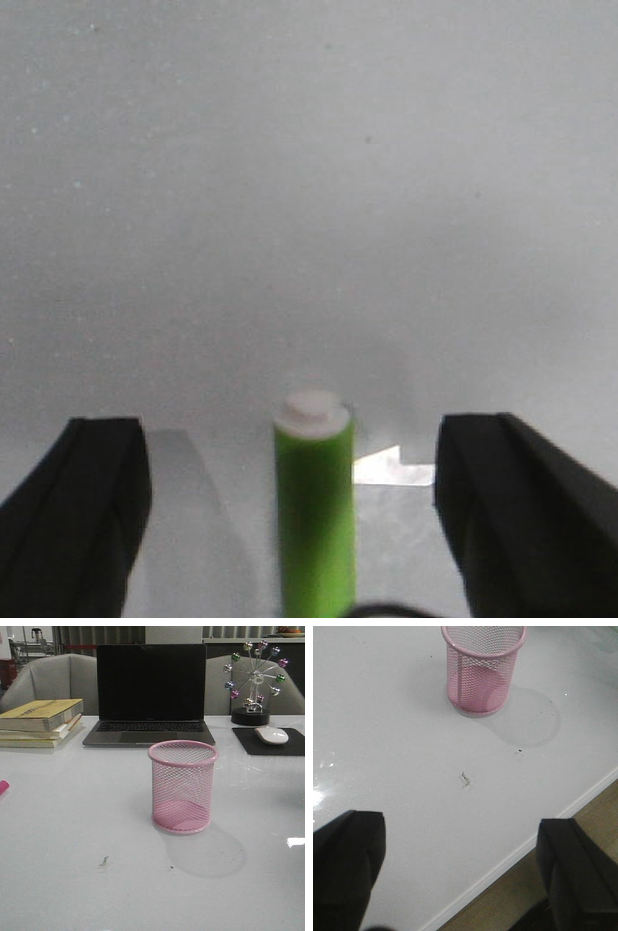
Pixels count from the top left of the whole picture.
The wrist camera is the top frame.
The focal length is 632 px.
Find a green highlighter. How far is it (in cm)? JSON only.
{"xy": [314, 515], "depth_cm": 12.7}
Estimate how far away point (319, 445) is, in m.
0.124
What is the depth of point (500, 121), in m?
0.120
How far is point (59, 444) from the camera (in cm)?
10.1
